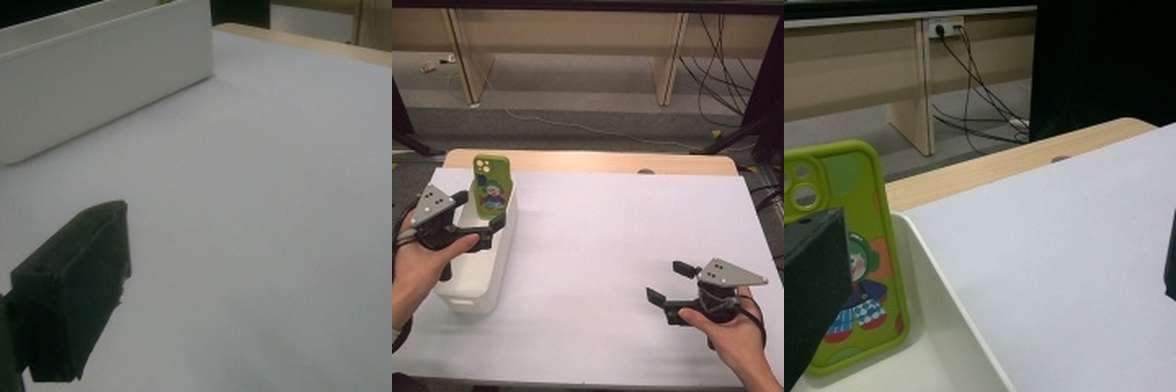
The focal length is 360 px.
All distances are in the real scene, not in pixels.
The spot at <96, 72> from the spot at <258, 200>, distance? Roughly is fine. Tell me briefly.
My estimate is 21 cm.

Between the spot at <299, 38> and the bin near <82, 74>, what's the distance? Roughly is fine. Tell me briefly.
About 36 cm apart.

From the camera, how far is the bin near <82, 74>? Roughly is fine. Tell me briefly.
Maybe 35 cm.

Give me the range from the camera to the spot at <247, 43>. Roughly is fine. Tell me briefly.
Somewhere near 52 cm.

So how far away from us is the spot at <278, 320> in this picture? Roughly is fine. Tell me briefly.
Roughly 19 cm from the viewpoint.

Which of these two is further from the camera: the spot at <299, 38>, the spot at <258, 200>? Tell me briefly.
The farther one is the spot at <299, 38>.

camera to the spot at <96, 72> distance pls
Roughly is fine. Tell me briefly.
Approximately 35 cm.

